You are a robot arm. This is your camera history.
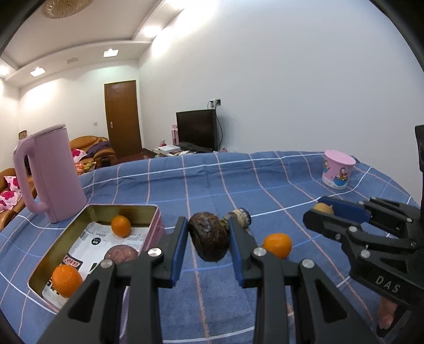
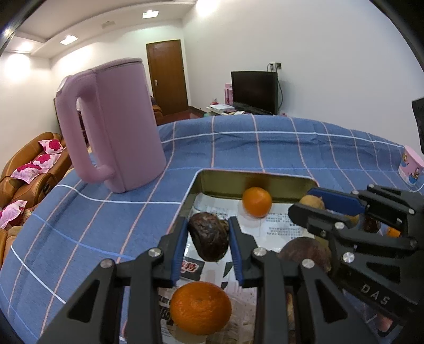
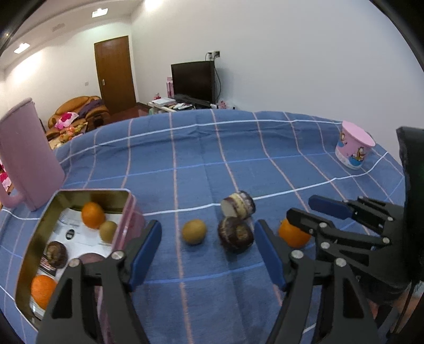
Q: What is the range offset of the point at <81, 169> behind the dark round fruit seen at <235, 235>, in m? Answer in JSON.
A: {"estimate_m": 0.13}
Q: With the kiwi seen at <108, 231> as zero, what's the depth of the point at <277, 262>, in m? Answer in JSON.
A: {"estimate_m": -0.09}
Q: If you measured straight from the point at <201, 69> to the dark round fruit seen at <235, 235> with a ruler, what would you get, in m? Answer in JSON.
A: {"estimate_m": 1.63}
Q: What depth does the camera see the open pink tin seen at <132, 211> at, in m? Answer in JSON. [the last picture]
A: {"estimate_m": 0.16}
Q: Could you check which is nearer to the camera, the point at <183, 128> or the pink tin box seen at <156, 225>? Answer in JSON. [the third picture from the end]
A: {"estimate": "pink tin box seen at <156, 225>"}
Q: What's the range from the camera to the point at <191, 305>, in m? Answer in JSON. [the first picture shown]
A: {"estimate_m": 0.13}
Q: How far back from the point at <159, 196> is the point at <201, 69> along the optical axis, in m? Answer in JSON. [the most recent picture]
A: {"estimate_m": 1.09}
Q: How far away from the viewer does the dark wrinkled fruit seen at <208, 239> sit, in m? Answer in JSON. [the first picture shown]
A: {"estimate_m": 0.10}
